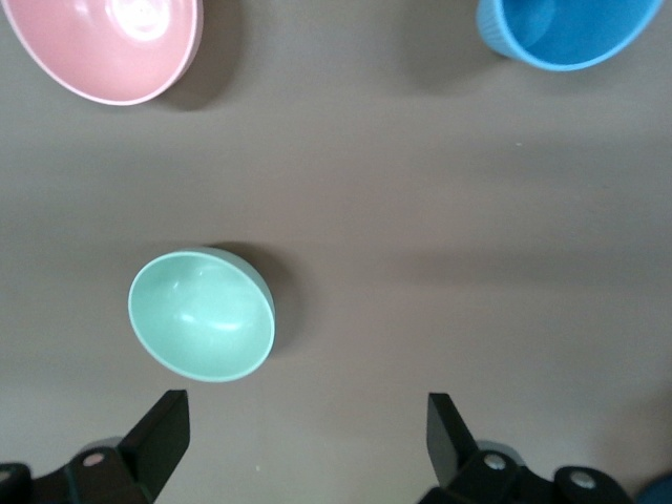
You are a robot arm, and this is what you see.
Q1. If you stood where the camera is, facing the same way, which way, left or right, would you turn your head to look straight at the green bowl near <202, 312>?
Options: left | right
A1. left

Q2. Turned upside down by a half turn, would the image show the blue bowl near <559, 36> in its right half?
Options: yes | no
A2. no

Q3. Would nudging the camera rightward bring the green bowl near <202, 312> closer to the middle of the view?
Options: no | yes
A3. no

